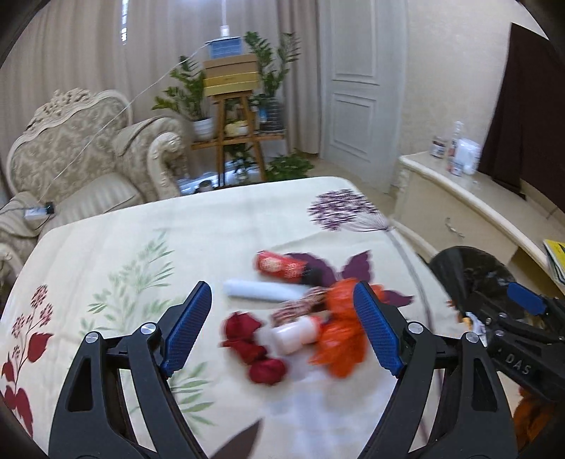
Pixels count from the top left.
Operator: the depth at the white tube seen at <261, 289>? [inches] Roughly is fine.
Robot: 8 in
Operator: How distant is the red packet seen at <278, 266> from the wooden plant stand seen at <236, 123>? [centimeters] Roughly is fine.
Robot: 116 cm
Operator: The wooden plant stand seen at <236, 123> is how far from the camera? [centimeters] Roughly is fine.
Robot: 115 cm
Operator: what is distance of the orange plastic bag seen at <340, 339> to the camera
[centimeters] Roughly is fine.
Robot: 14 cm
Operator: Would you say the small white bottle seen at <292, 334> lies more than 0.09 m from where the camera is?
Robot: yes
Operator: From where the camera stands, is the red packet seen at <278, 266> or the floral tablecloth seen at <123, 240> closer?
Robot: the red packet
